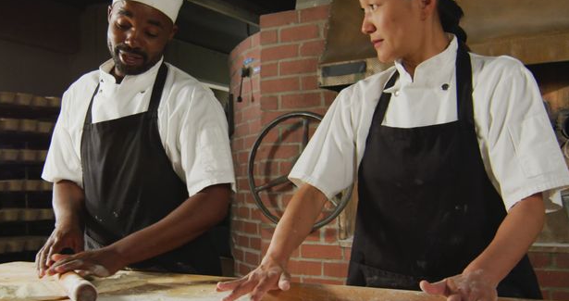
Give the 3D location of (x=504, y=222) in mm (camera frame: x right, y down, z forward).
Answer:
(486, 162, 1417)

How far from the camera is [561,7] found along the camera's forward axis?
2.75m

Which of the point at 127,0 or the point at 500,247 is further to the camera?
the point at 127,0

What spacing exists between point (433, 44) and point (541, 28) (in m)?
1.30

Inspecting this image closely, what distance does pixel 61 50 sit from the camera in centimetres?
677

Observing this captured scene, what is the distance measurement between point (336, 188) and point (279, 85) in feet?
6.52

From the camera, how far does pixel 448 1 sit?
171 centimetres

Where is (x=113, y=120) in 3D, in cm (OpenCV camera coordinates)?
(-57, -10, 203)

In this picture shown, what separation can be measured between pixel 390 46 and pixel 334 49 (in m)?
1.56

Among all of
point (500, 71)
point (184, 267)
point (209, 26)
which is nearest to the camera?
point (500, 71)

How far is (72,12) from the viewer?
6.89m

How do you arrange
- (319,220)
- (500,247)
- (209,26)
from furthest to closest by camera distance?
(209,26) → (319,220) → (500,247)

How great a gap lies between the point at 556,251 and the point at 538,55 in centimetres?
90

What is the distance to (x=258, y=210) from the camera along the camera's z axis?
13.0 ft

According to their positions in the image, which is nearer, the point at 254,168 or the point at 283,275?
the point at 283,275

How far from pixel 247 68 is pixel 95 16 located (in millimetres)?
3364

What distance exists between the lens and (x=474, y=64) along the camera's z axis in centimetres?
167

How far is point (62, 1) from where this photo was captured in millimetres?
6695

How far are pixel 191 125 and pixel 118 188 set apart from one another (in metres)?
0.33

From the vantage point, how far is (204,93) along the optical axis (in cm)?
202

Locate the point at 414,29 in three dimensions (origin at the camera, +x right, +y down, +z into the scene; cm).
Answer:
(33, -31, 164)

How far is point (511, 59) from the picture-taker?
1.58 m

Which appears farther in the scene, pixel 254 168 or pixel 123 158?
pixel 254 168
